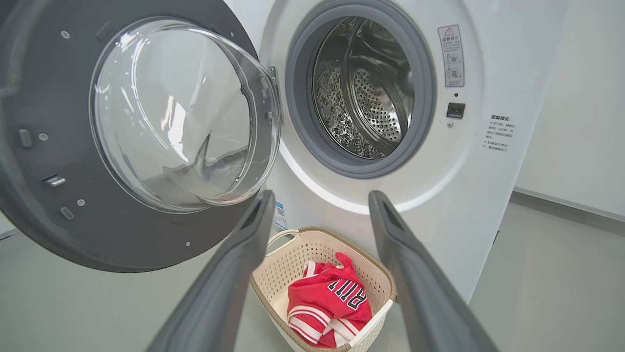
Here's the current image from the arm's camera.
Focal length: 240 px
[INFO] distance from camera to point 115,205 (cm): 28
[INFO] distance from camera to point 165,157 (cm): 32
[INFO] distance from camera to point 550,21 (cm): 24
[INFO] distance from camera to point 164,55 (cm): 30
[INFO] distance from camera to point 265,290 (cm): 59
